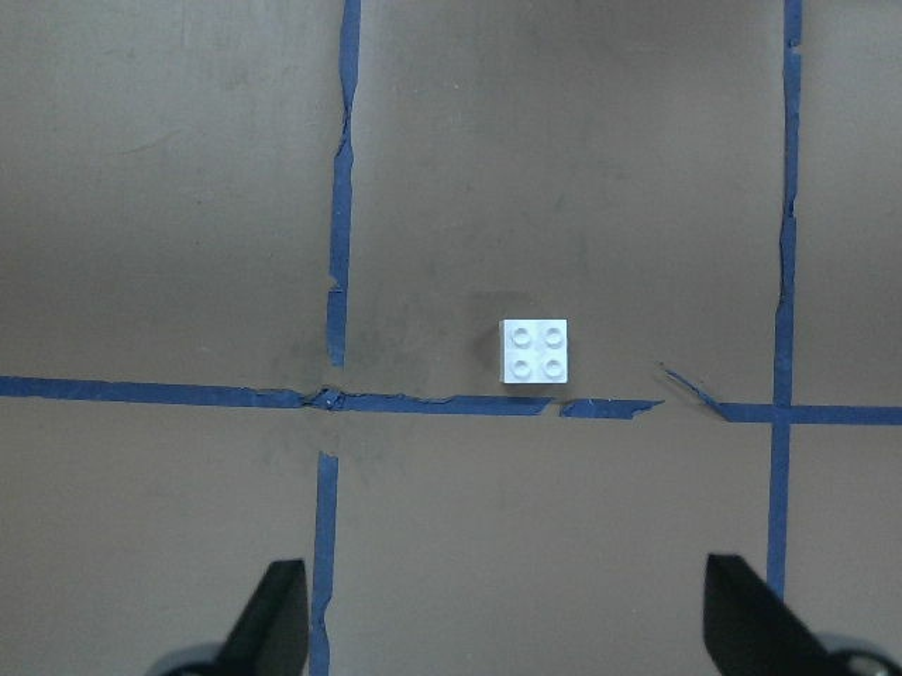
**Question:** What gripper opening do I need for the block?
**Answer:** 3.3cm

